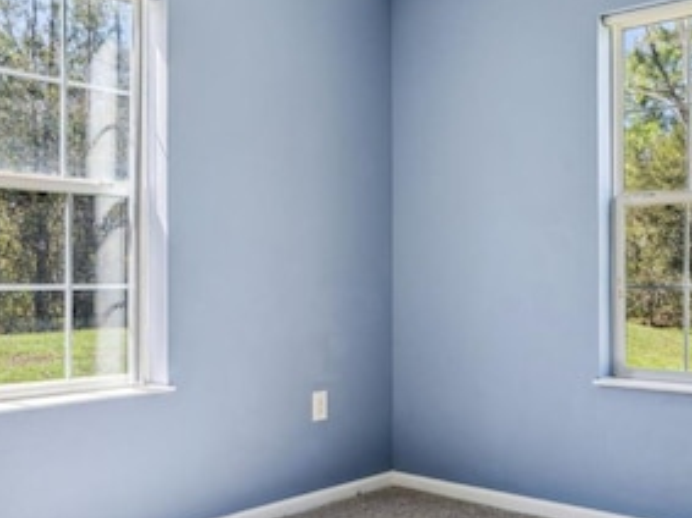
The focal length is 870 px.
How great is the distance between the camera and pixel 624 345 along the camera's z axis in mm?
3577

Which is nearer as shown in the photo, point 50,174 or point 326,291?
point 50,174

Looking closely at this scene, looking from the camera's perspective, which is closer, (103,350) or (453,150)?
(103,350)

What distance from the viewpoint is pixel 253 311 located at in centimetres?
373

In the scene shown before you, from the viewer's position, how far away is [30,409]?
296 cm

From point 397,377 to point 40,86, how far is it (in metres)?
2.13

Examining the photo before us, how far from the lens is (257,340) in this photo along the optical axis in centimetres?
374

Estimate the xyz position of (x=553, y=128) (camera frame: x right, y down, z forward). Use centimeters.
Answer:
(90, -56, 372)

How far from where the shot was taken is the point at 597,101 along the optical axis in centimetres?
358

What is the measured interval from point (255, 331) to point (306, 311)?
311 millimetres

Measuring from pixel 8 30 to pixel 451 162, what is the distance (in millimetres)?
1959

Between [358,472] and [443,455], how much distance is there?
0.42 meters

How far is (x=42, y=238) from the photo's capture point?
3.14 m

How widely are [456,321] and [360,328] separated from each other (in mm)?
466

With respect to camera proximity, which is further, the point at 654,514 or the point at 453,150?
the point at 453,150

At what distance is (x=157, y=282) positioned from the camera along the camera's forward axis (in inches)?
135

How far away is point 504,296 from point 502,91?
921 millimetres

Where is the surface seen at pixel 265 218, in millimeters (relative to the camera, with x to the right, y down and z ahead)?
(-340, -168, 3783)

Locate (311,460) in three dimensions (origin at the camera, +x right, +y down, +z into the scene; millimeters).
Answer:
(-152, 926, 3948)

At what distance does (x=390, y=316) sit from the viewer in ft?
14.3

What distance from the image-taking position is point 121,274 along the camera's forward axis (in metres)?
3.39
